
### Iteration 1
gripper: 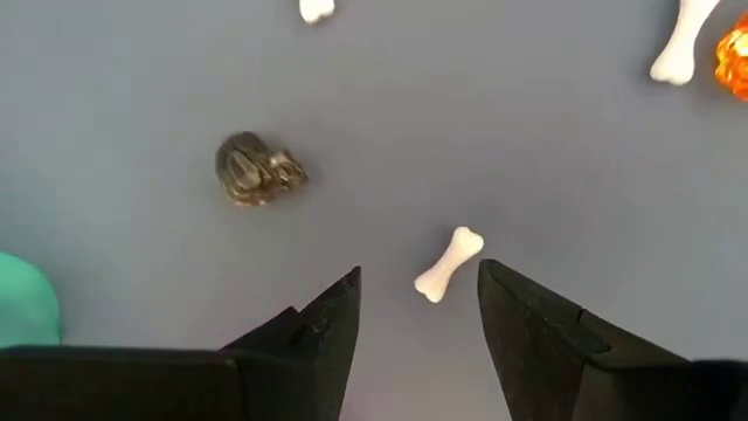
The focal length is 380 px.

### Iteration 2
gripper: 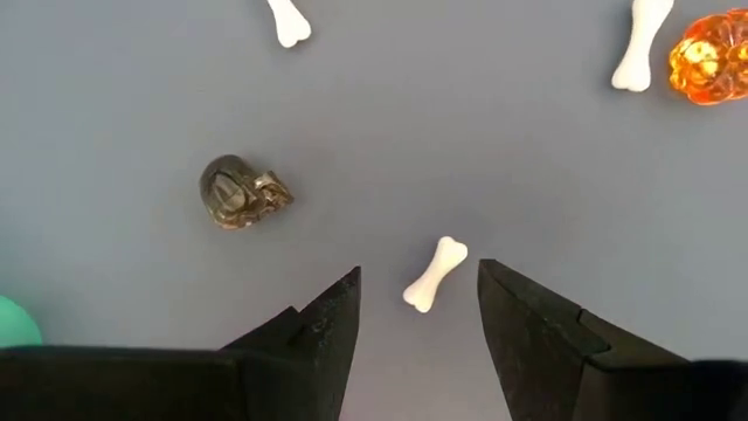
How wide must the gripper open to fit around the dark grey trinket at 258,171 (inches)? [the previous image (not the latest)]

0.8

